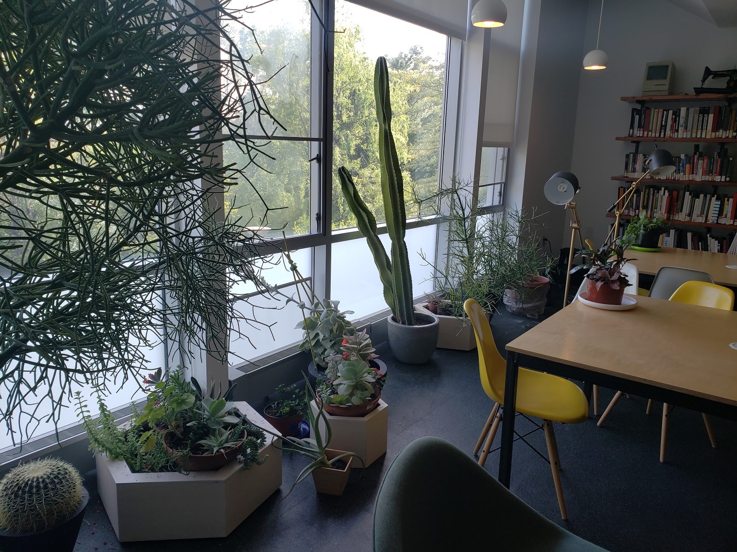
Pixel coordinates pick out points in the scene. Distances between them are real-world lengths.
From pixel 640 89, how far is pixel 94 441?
670 centimetres

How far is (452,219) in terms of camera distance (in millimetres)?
4398

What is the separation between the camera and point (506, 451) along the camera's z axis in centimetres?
223

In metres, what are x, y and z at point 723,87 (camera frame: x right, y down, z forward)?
(3.86, -2.05, 5.76)

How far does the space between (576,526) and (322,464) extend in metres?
1.12

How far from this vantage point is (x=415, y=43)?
4.30 m

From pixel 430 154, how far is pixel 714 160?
335cm

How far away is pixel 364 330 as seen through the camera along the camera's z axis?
3613mm

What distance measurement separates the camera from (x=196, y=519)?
81.7 inches

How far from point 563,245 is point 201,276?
685cm

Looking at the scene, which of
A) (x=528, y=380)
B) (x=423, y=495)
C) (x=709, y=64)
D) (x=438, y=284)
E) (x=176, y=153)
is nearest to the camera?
(x=176, y=153)

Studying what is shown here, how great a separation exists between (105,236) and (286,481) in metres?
2.07

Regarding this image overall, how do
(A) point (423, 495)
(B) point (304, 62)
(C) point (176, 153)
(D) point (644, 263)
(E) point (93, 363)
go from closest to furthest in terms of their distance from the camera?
(C) point (176, 153) → (E) point (93, 363) → (A) point (423, 495) → (B) point (304, 62) → (D) point (644, 263)

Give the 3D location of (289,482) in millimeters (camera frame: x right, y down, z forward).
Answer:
(-374, 984, 2525)

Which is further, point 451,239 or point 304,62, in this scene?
point 451,239

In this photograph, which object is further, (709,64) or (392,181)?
(709,64)

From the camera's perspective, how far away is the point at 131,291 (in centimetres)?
83

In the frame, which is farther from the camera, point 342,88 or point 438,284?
point 438,284

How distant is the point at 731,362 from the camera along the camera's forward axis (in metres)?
2.01

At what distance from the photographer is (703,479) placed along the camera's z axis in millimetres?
2639

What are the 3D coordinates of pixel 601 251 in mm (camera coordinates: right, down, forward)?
(1223, -129, 2785)

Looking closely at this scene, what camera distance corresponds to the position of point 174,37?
1.97 ft

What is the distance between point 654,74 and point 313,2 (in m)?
4.61
